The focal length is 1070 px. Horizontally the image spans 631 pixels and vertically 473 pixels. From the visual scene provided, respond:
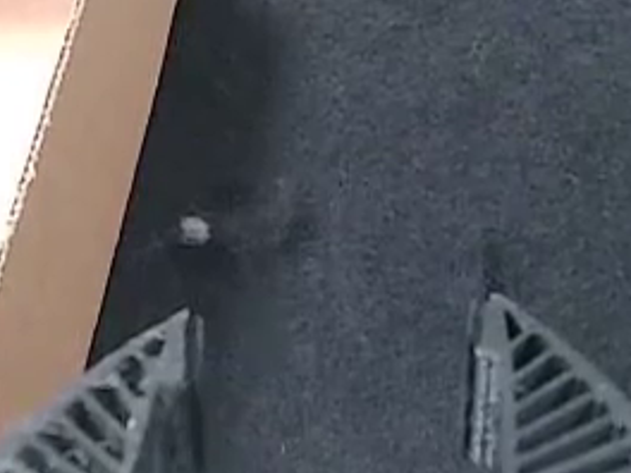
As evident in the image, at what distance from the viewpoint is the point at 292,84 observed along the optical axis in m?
0.28

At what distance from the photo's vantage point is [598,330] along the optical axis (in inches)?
8.98

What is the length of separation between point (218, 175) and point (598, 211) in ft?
0.30

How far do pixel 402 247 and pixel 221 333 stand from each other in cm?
4.6

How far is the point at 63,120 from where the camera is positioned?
0.22 meters

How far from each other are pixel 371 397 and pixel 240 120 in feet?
0.27

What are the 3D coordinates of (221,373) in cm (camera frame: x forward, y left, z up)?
(23.8, 2.1, -3.0)

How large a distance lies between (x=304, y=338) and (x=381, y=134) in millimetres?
57

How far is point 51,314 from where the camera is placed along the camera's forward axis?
8.65 inches

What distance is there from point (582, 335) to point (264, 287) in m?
0.07

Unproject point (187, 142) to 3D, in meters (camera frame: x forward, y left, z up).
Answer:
(0.272, 0.032, 0.024)

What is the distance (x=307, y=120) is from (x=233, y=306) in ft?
0.18

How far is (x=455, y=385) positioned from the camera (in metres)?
0.23

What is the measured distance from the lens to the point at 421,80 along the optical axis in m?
0.27

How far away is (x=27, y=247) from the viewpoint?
206 mm

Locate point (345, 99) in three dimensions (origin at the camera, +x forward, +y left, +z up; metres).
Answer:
(0.272, -0.008, 0.035)

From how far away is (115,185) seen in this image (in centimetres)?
25.4

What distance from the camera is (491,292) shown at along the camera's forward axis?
23.7 cm
